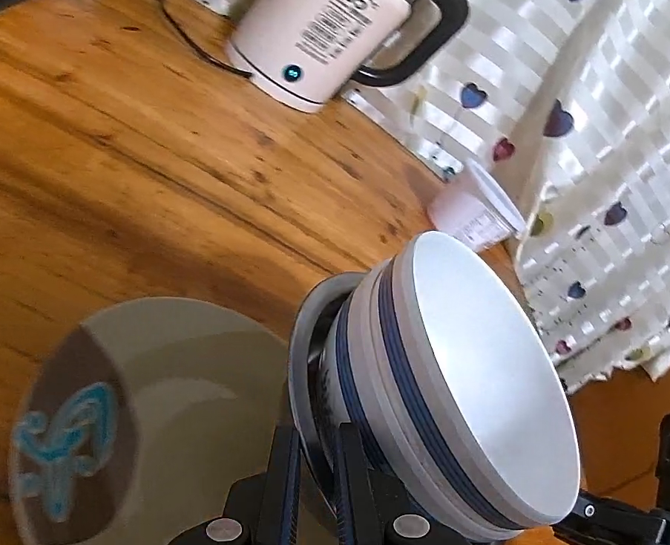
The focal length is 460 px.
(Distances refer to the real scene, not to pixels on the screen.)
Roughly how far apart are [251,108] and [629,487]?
116.4cm

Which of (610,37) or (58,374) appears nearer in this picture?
(58,374)

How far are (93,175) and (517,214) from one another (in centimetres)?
51.9

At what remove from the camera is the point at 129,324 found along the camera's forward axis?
6.46 inches

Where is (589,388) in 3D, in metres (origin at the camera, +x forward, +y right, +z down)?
(1.093, 0.711, 0.302)

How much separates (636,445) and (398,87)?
1014mm

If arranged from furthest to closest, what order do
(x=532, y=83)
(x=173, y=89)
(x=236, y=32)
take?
(x=532, y=83)
(x=236, y=32)
(x=173, y=89)

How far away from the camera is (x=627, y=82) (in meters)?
0.578

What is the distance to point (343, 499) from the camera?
8.6cm

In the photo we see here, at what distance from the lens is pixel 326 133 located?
0.517 metres

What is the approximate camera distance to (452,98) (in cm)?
69.7

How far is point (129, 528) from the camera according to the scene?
12.2cm

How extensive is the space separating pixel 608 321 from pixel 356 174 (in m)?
0.854

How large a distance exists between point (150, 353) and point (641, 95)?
774mm

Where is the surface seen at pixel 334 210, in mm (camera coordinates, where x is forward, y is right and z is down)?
(407, 0, -56)

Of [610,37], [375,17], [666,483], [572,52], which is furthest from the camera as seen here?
[572,52]

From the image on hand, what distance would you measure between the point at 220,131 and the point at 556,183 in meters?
0.568

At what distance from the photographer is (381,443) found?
0.368 ft

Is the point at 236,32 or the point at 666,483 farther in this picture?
the point at 236,32

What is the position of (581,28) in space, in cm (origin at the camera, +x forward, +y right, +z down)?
(58.5, 39.9, -40.6)

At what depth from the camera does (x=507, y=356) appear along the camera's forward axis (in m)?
0.181

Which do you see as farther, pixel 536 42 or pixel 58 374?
pixel 536 42

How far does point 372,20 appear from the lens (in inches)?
17.06
